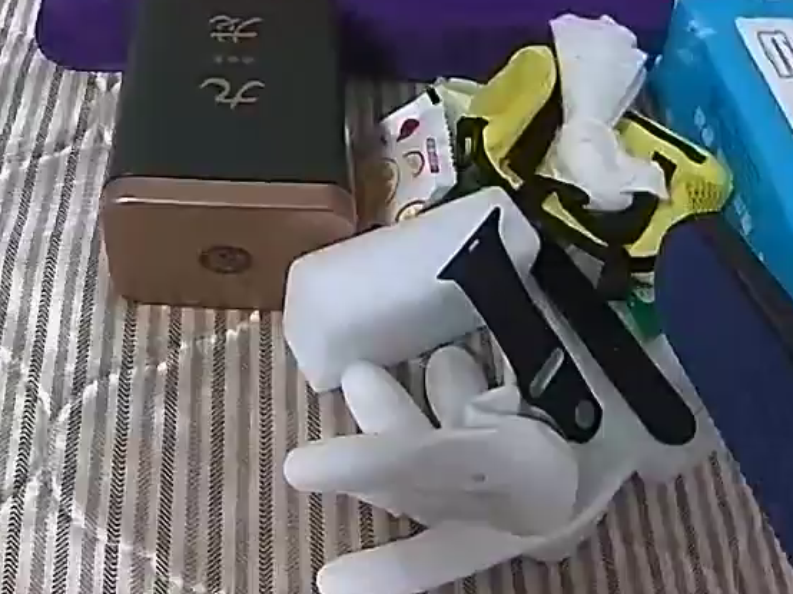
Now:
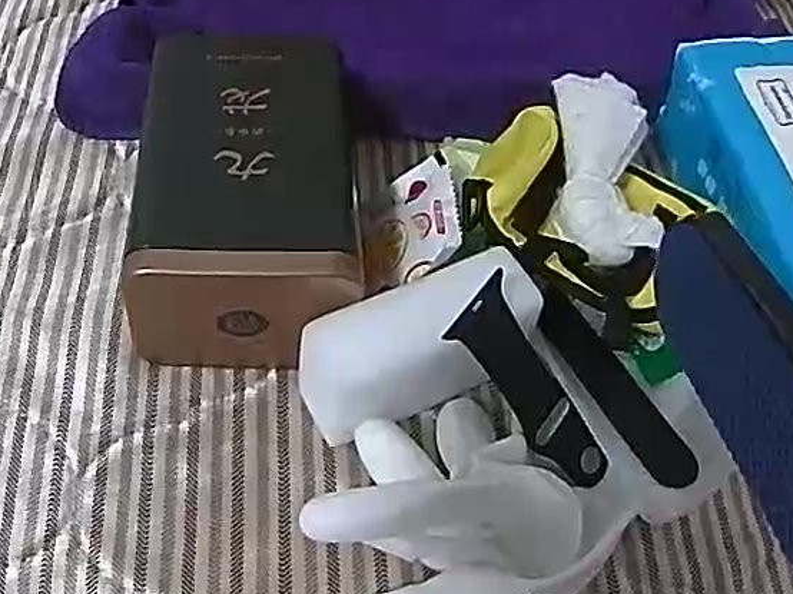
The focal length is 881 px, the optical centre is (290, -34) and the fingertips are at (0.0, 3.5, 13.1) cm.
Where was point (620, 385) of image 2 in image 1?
[616, 338]
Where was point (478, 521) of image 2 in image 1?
[469, 475]
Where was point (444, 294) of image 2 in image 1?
[438, 233]
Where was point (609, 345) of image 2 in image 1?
[604, 295]
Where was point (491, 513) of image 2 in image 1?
[483, 466]
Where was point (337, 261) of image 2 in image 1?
[327, 194]
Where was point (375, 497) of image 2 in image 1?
[362, 446]
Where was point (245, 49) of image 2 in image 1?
out of view
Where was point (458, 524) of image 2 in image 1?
[448, 477]
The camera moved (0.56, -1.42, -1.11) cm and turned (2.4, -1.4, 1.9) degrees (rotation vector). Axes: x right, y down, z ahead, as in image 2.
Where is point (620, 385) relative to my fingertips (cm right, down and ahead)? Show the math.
Same point in image 1: (616, 338)
Lens distortion: too large to triangulate
Depth: about 27.4 cm
Right of the camera: about 11.8 cm
Down from the camera: about 15.0 cm
From the fingertips = (right, down, depth) - fingertips = (11.8, 15.0, 27.4) - (0.0, 3.5, 13.1) = (11.8, 11.5, 14.3) cm
If I closed now, would that point be between the fingertips? no
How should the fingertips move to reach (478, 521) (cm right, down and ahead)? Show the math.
Same point in image 1: (469, 475)
Lens distortion: too large to triangulate
Depth: about 22.7 cm
Right of the camera: about 5.8 cm
Down from the camera: about 17.0 cm
From the fingertips = (right, down, depth) - fingertips = (5.8, 17.0, 22.7) - (0.0, 3.5, 13.1) = (5.8, 13.5, 9.6) cm
If I closed now, would that point be between the fingertips? no
